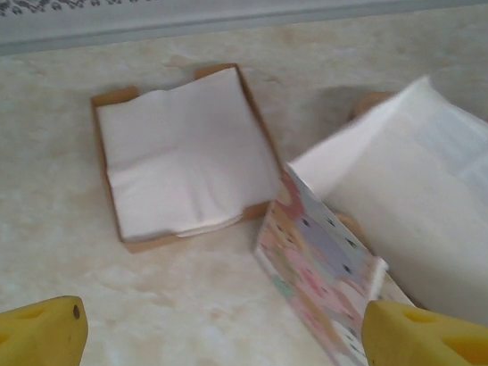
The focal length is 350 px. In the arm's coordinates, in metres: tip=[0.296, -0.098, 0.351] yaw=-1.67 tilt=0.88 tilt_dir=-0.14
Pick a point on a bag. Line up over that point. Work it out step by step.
Bag: at (407, 203)
Where the gripper would land: (209, 337)
Gap right in the image: about 0.169 m
Gap up in the image: about 0.106 m
Image right, in the arm's axes = (cos(yaw), sin(yaw)) = (cos(-1.67), sin(-1.67)) = (-0.099, -0.995)
Image up, in the arm's axes = (-sin(yaw), cos(yaw)) = (0.995, -0.099)
Move = gap right * image right + gap up * image up = 0.169 * (-0.099, -0.995) + 0.106 * (0.995, -0.099) = (0.089, -0.179) m
Target = tip + move = (0.296, -0.098) + (0.089, -0.179) = (0.385, -0.277) m
Distance to move = sqrt(0.089^2 + (-0.179)^2) = 0.200 m
Lined up before moving (within 0.02 m)? 0.200 >= 0.02, so no
